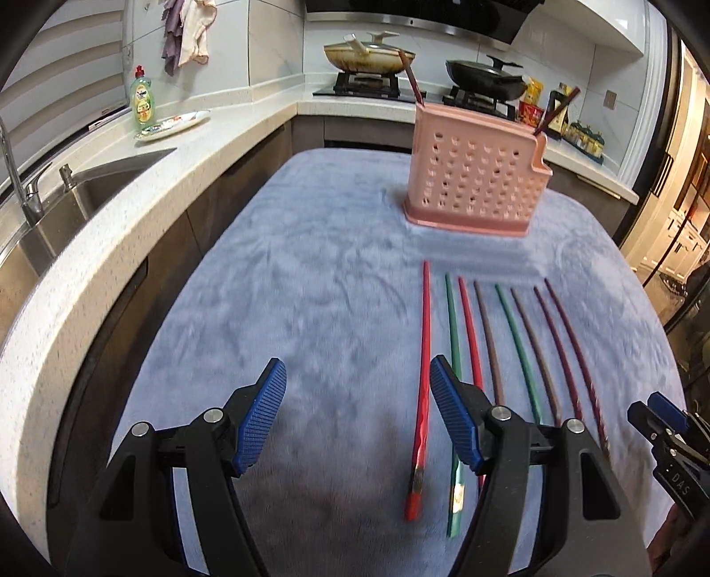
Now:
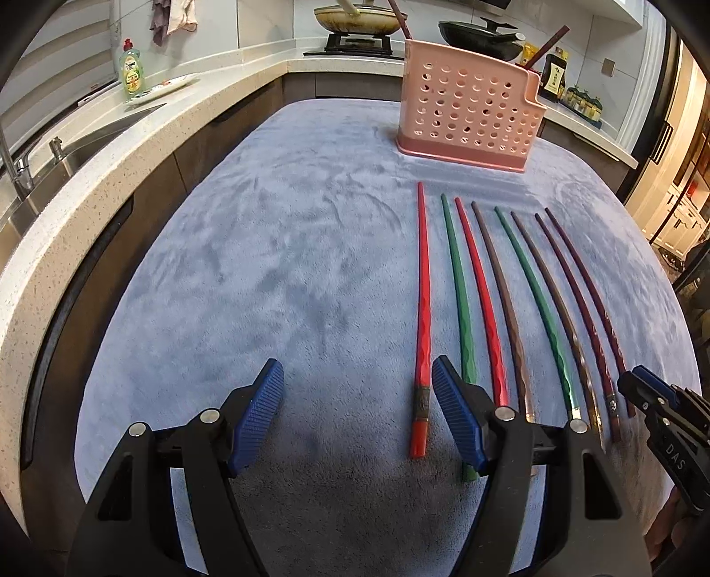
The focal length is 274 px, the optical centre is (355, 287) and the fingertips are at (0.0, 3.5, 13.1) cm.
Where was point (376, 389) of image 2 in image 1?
[380, 467]
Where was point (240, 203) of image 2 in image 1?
[254, 280]
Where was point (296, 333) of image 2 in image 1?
[312, 419]
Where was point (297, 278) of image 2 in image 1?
[311, 367]
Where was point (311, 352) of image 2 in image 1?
[326, 436]
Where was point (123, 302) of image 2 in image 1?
[145, 371]
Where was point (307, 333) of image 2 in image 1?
[322, 419]
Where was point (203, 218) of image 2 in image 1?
[219, 291]
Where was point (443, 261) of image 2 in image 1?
[443, 348]
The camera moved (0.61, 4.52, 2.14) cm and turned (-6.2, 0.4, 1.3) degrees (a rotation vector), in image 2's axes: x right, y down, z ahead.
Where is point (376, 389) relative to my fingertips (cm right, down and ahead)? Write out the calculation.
In image 1: (380, 467)
Lens distortion: too large to triangulate
Estimated depth ≈ 14.0 cm
Right of the camera ≈ 1.1 cm
Down from the camera ≈ 5.5 cm
Offset = (right, down, depth) − fingertips = (1.1, 5.5, 14.0) − (0.0, 3.5, 13.1) = (1.1, 2.0, 0.9) cm
Would the fingertips close on that exact spot? no
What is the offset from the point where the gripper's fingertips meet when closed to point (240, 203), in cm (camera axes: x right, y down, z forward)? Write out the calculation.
In image 1: (254, 280)
Lens distortion: too large to triangulate
Estimated depth ≈ 23.1 cm
Right of the camera ≈ -10.8 cm
Down from the camera ≈ -7.8 cm
Offset = (right, down, depth) − fingertips = (-10.8, -7.8, 23.1) − (0.0, 3.5, 13.1) = (-10.8, -11.3, 10.0) cm
Would the fingertips close on that exact spot? no
